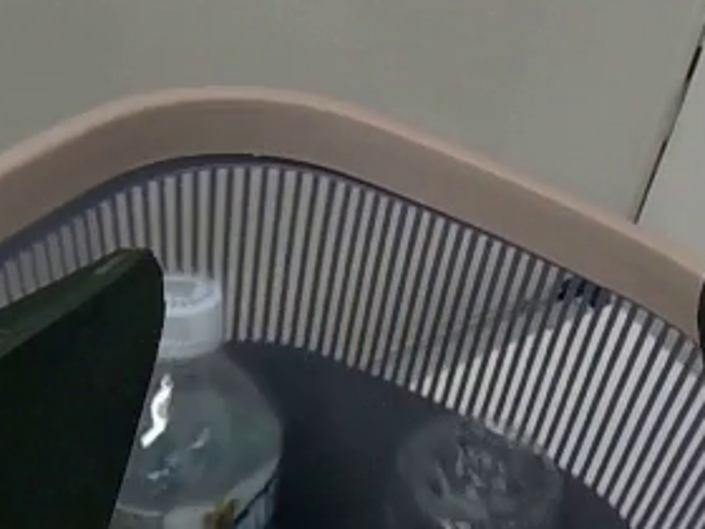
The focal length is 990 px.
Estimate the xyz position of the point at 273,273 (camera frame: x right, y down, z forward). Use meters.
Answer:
(-0.028, 0.003, 0.374)

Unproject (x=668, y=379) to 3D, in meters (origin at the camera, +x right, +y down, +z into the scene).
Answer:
(0.103, 0.038, 0.318)

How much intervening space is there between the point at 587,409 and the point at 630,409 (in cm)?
1.8

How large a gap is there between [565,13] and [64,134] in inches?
14.17

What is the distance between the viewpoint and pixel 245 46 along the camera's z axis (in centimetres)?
47.4

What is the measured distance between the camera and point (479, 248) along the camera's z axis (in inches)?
13.52

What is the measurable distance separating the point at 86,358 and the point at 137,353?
1.8 centimetres

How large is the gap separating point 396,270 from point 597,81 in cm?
32.3

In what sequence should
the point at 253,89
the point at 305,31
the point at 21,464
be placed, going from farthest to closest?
the point at 305,31, the point at 253,89, the point at 21,464

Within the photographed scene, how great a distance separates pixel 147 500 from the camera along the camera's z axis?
13.07 inches

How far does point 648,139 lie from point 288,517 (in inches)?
16.05

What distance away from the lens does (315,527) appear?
43.4cm

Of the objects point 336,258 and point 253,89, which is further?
point 336,258

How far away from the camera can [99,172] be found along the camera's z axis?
315 millimetres

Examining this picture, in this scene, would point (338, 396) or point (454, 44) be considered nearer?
point (338, 396)

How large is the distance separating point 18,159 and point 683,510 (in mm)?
230

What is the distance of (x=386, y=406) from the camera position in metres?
0.400

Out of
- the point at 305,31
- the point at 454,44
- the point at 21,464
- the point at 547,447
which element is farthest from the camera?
the point at 454,44

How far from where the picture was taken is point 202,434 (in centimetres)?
34.3

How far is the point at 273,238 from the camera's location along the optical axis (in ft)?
1.195

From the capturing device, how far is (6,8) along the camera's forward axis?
1.330ft

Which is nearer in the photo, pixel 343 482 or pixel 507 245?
pixel 507 245

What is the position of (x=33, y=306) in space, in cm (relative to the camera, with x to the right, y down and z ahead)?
(-3.8, 0.5, 12.5)
